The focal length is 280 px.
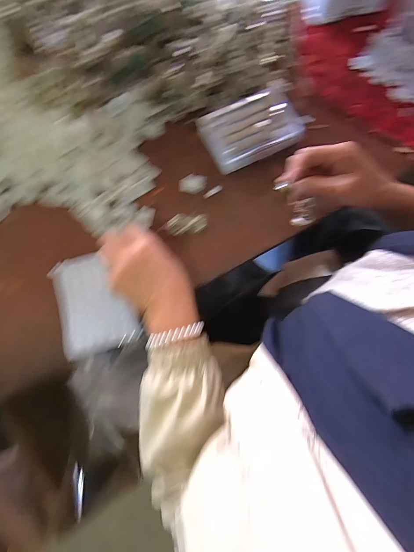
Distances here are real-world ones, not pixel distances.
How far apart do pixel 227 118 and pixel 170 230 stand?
20.2 cm

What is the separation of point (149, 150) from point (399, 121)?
411mm

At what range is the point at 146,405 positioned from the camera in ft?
1.003

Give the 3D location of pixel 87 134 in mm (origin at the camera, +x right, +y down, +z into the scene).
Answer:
(-179, -211, 411)

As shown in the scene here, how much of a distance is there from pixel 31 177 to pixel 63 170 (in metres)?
0.049

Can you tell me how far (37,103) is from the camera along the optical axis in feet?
1.287

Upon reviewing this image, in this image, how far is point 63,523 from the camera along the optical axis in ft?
2.439

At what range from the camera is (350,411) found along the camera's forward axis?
0.184 metres

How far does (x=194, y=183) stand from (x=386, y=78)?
378 mm

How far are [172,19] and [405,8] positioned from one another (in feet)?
1.242

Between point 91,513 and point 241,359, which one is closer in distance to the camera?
point 241,359

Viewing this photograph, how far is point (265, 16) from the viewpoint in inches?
18.96

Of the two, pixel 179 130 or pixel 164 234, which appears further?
pixel 179 130

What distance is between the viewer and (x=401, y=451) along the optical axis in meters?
0.154

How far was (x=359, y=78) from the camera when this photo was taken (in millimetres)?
471

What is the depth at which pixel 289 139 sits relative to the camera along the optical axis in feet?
1.424

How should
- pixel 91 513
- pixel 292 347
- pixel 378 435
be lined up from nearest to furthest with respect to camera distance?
pixel 378 435 → pixel 292 347 → pixel 91 513

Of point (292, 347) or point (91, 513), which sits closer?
point (292, 347)

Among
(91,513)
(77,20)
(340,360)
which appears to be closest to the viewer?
(340,360)

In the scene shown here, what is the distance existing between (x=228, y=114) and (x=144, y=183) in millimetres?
172

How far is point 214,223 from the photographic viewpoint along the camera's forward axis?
1.412 ft

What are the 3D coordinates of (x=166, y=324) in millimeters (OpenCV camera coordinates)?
(-46, 55, 313)

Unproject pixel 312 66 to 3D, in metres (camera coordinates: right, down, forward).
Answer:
(0.181, -0.358, 0.472)
